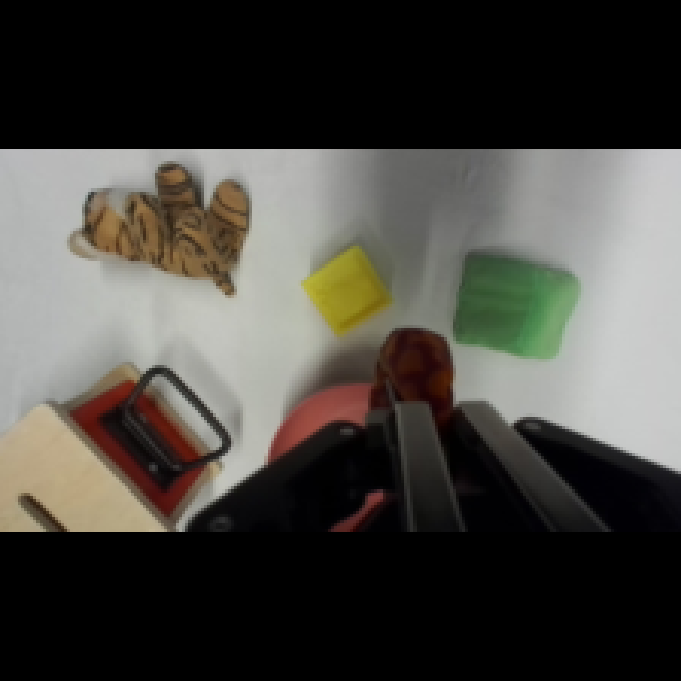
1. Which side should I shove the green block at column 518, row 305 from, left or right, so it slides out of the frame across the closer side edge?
left
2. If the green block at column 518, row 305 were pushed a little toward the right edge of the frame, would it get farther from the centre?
yes
